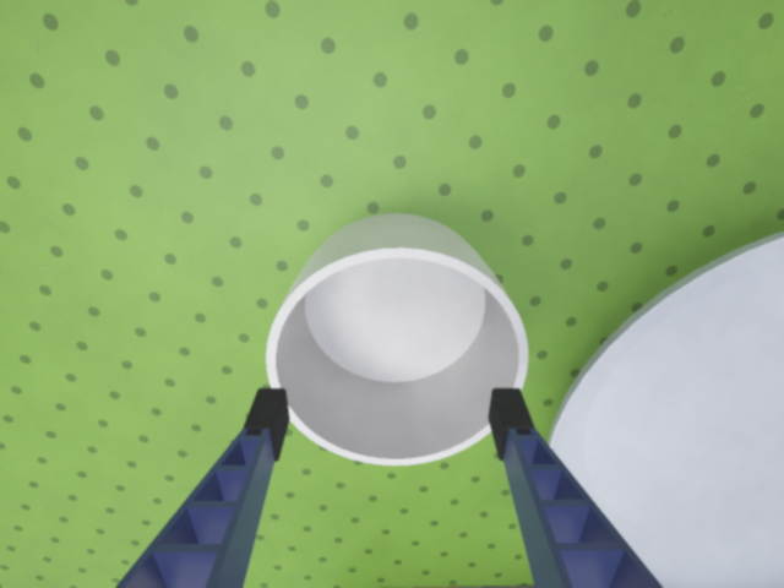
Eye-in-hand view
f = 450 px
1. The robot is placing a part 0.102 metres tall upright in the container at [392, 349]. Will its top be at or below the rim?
no
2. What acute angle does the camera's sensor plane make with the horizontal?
26°
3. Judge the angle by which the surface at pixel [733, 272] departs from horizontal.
22°
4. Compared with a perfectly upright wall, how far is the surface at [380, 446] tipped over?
1°
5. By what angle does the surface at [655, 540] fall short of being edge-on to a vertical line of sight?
68°
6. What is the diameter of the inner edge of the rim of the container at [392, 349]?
0.087 metres
